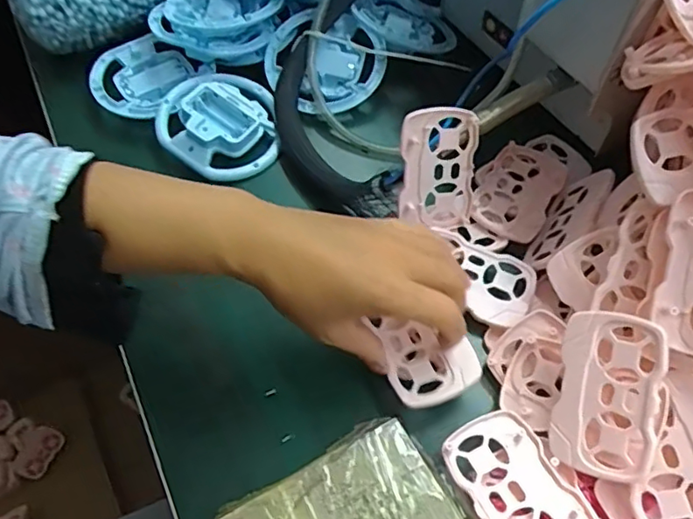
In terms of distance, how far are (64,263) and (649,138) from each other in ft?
1.051

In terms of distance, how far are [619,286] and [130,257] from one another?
27.4 centimetres

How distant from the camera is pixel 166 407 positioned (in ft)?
1.160

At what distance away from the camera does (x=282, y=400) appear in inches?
14.59

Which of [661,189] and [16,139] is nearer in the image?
[16,139]

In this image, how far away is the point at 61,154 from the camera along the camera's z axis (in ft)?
0.958

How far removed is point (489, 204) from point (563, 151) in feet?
0.303

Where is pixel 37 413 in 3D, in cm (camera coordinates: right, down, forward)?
(-57.8, 28.8, 107.9)

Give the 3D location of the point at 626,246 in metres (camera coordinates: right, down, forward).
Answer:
(0.163, -0.007, 0.336)

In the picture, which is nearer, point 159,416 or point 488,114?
point 159,416

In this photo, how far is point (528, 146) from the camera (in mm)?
478

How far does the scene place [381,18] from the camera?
0.549 m

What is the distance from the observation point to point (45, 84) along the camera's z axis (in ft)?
1.927

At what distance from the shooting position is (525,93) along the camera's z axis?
411 mm

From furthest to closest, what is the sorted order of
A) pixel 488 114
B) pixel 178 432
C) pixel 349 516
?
pixel 488 114
pixel 178 432
pixel 349 516

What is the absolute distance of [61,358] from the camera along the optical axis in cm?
109.2

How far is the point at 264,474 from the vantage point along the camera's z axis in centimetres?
34.8

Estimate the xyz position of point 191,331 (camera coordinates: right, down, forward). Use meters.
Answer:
(-0.105, 0.049, 0.389)

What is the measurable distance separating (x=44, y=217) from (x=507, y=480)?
0.910 ft

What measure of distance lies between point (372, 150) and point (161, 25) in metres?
0.214

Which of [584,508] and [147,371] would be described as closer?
[584,508]

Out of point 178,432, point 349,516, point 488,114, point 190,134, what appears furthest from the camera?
point 190,134

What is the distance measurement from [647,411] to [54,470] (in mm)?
1029
